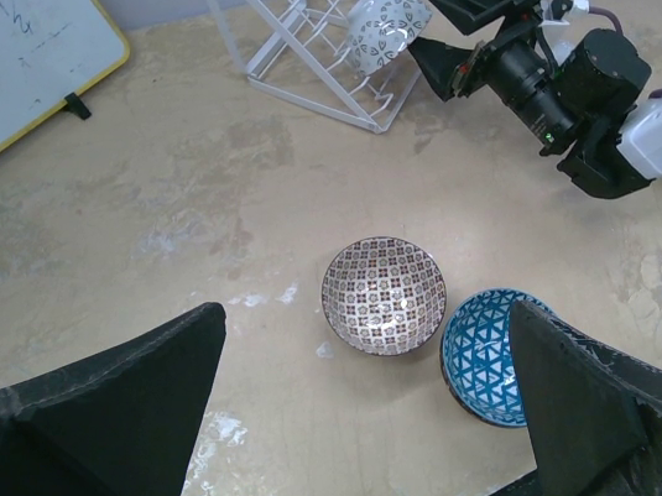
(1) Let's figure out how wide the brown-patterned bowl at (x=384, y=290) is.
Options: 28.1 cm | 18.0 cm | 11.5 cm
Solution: 11.5 cm
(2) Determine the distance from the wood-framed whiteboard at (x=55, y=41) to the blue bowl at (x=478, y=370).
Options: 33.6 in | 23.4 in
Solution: 23.4 in
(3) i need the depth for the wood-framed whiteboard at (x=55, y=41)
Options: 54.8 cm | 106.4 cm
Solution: 54.8 cm
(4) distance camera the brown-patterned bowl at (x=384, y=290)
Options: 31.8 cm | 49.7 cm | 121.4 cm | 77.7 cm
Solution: 49.7 cm
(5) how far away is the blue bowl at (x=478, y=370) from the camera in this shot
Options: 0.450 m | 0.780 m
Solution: 0.450 m
